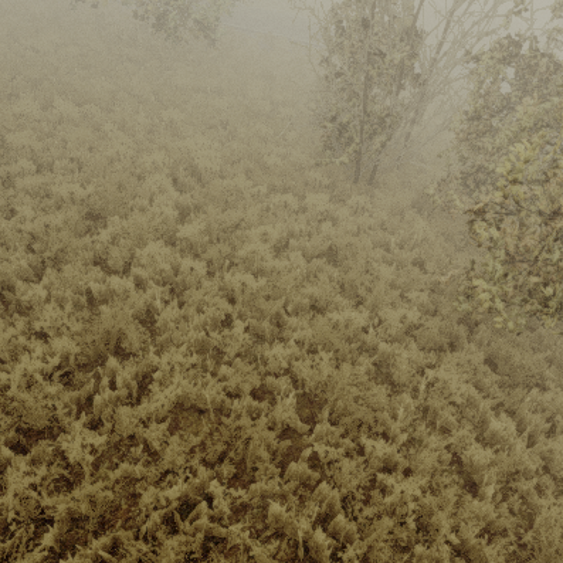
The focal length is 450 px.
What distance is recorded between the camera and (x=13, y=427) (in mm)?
5036

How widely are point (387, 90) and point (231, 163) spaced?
396 cm

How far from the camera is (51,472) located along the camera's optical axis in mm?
4869

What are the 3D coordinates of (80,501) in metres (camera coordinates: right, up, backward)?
(-1.83, -2.02, -4.43)

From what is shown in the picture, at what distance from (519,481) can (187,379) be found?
13.8 feet

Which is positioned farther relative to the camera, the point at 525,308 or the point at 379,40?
the point at 379,40

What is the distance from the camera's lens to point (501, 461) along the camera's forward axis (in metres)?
5.19

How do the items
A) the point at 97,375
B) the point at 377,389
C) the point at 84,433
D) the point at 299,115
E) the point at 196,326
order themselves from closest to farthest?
the point at 84,433, the point at 377,389, the point at 97,375, the point at 196,326, the point at 299,115

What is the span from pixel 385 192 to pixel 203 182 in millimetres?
4246

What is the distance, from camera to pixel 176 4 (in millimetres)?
14029

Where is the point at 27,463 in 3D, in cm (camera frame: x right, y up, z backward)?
(-253, -182, -487)

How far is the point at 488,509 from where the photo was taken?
4.84m

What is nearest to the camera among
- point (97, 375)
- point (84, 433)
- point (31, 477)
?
point (31, 477)

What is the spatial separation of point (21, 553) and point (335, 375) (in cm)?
347

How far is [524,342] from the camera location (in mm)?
7228

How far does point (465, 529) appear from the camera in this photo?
4.65m

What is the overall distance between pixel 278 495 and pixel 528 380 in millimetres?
4041

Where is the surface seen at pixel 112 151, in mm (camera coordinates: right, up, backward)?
(-3529, 2782, -9826)

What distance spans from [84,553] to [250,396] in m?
2.12

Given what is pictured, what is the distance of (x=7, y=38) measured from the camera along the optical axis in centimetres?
1505

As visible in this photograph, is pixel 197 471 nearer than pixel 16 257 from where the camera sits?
Yes

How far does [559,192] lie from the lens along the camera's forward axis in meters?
4.96

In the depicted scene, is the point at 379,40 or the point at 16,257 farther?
the point at 379,40
